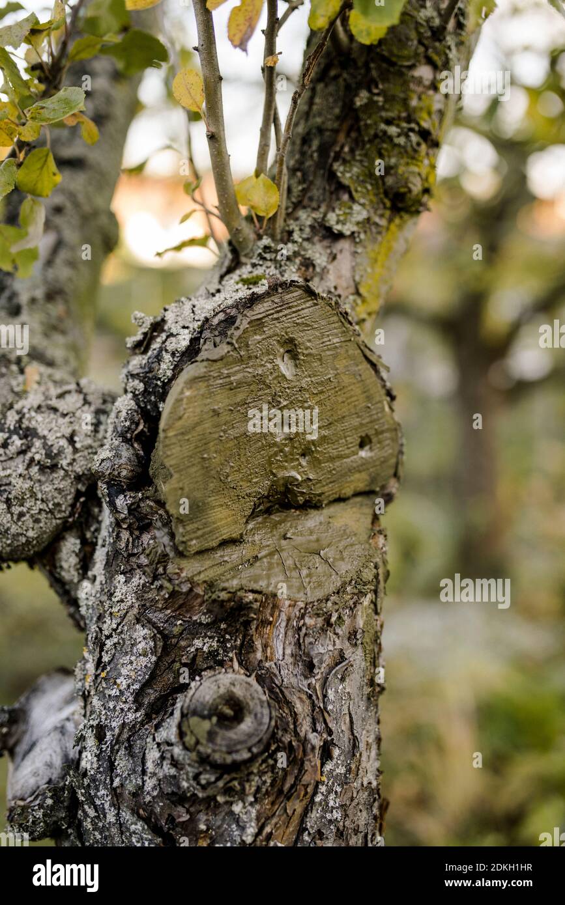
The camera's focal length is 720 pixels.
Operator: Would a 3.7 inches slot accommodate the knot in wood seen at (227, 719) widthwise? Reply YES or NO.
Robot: YES.
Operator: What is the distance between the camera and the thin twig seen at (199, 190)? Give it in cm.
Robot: About 40.8 centimetres.
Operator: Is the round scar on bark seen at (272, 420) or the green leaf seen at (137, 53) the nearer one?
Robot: The round scar on bark.
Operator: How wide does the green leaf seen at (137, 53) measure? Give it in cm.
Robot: About 2.8 centimetres.
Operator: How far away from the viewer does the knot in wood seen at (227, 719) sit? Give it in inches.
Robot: About 12.8 inches.
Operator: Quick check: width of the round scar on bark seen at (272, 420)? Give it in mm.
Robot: About 132 millimetres.
